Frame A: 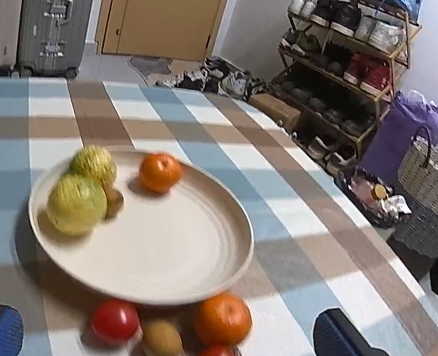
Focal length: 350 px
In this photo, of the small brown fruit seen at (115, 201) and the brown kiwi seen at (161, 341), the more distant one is the small brown fruit.
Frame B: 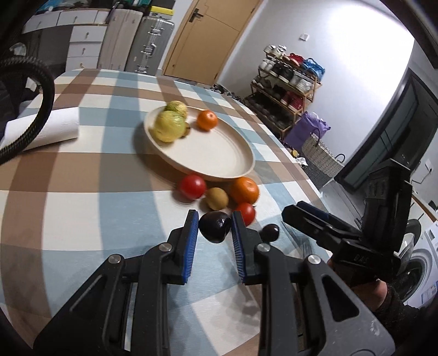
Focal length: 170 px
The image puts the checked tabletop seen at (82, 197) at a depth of 153 mm.
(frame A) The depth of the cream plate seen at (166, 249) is 341 mm.
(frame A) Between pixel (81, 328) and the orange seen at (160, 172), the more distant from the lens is the orange seen at (160, 172).
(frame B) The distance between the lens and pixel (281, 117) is 1807 mm.
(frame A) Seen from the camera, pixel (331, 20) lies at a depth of 1773 mm.
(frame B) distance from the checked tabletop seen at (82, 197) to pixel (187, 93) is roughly 489 mm
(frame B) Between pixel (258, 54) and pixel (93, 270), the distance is 2882 mm.
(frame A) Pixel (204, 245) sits 363 mm from the camera.
